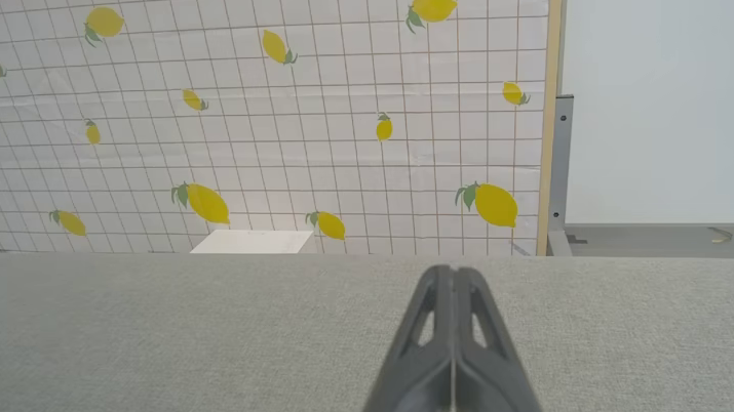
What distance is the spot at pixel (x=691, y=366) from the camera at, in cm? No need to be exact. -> In camera coordinates, the spot at pixel (x=691, y=366) has a depth of 29cm.
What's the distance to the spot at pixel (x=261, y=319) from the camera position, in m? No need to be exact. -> In camera coordinates, the spot at pixel (x=261, y=319) has a depth of 0.40m.
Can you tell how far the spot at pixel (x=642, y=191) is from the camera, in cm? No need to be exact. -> The distance from the camera to the spot at pixel (x=642, y=191) is 103cm.
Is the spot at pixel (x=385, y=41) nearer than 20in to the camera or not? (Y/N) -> N.
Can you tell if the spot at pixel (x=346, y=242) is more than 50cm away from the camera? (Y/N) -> Y.
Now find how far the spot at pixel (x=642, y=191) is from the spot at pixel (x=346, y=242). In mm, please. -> The spot at pixel (x=346, y=242) and the spot at pixel (x=642, y=191) sit about 640mm from each other.
